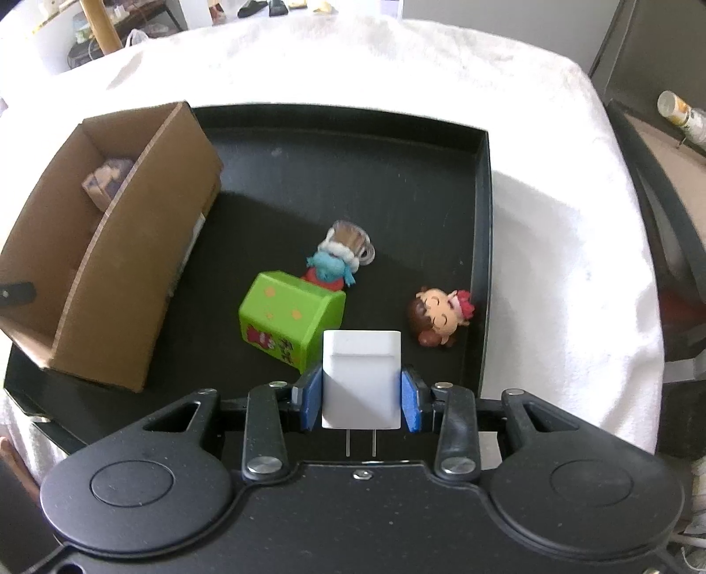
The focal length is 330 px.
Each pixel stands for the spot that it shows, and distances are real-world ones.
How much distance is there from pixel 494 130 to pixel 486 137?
0.264ft

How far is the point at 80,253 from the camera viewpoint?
0.237 m

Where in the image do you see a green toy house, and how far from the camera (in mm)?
(289,322), 179 mm

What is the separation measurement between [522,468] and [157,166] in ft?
0.775

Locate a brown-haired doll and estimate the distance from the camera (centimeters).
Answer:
(438,316), 19.9 centimeters

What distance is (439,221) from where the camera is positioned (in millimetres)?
255

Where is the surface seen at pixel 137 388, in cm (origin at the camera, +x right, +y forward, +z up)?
(-15.5, 18.2, -6.7)

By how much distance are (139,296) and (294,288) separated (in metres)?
0.106

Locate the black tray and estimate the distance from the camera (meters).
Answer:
[480, 247], 0.231 meters

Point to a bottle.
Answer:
(680, 112)

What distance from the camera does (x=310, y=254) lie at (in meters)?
0.244

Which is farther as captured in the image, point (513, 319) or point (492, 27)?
point (492, 27)

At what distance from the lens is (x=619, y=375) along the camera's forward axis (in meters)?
0.191

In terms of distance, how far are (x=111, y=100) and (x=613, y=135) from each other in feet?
2.712

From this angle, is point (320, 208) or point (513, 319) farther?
point (320, 208)

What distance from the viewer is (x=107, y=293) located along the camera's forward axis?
0.150 m

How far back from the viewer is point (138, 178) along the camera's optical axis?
0.160 m

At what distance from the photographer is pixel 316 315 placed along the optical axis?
18.0 cm

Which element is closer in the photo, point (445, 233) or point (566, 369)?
point (566, 369)

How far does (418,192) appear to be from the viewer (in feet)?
0.867

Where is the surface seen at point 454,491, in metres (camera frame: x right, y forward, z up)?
(0.017, 0.050, -0.036)

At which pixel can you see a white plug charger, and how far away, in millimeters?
[361,379], 126 millimeters
